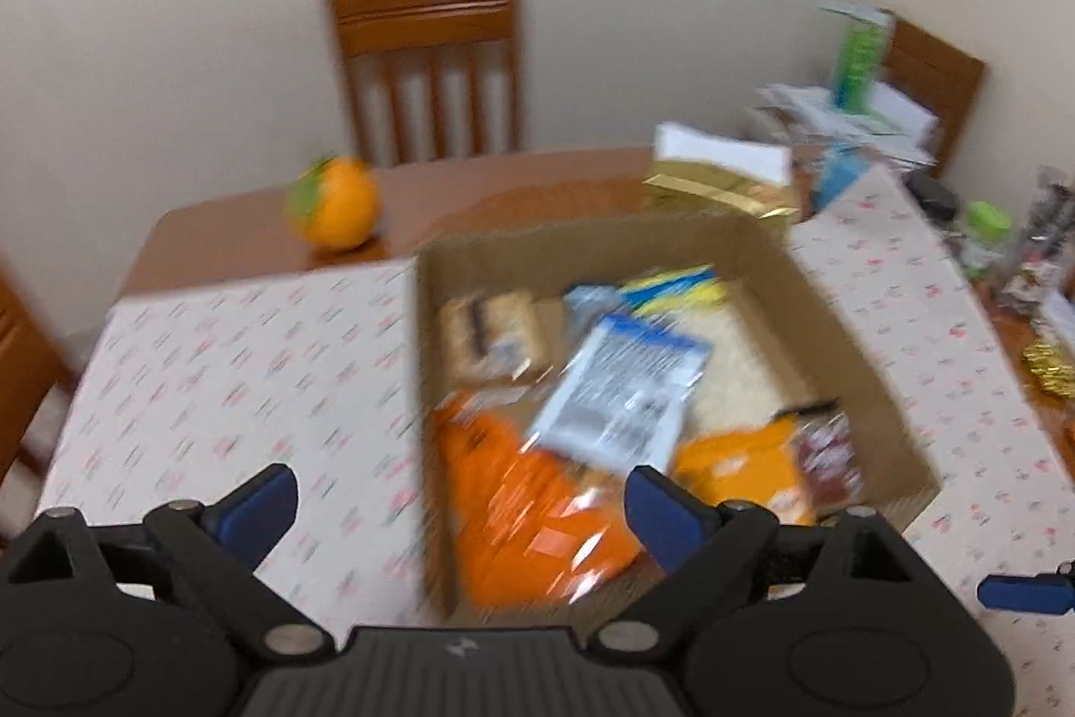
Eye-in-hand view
Input: Turning the image 90 degrees clockwise, in which half would the cherry-print cloth at 225,390 land, top or bottom?
Output: top
Input: A vertical partition drawn in the image halfway between the blue-and-white packet at 628,390 and the orange-shaped toy at 335,204 splits the picture in two. Which part holds the orange-shaped toy at 335,204: right or left?
Output: left
Input: Would the left arm have the shorter reach to the orange-shaped toy at 335,204, if arms stood at the photo's left and right edges?
Output: yes
Input: If the photo were flipped upside down, which of the blue-and-white packet at 628,390 or the orange-shaped toy at 335,204 would end up nearer the top edge?
Output: the blue-and-white packet
Input: In a depth map from this camera where larger values mean farther, would the orange-shaped toy at 335,204 have a larger value than the blue-and-white packet at 628,390?
Output: yes
